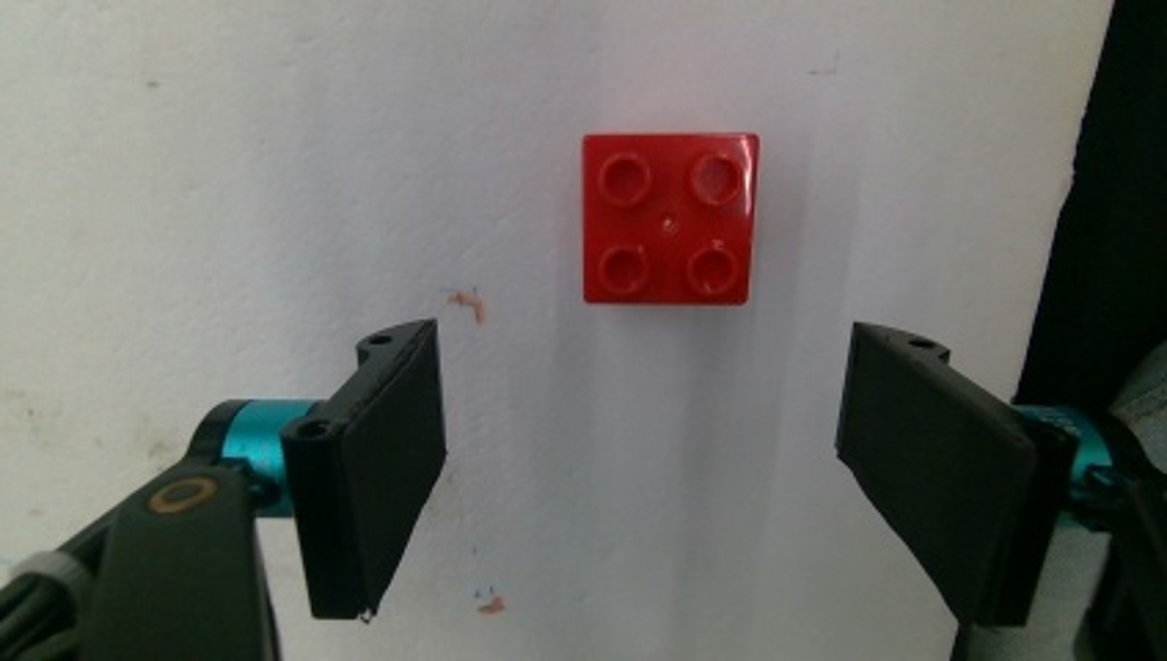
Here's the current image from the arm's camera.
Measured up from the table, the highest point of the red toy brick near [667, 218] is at 1.7 in.
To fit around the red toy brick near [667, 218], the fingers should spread 1.2 in.
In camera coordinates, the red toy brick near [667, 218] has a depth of 4.3 in.
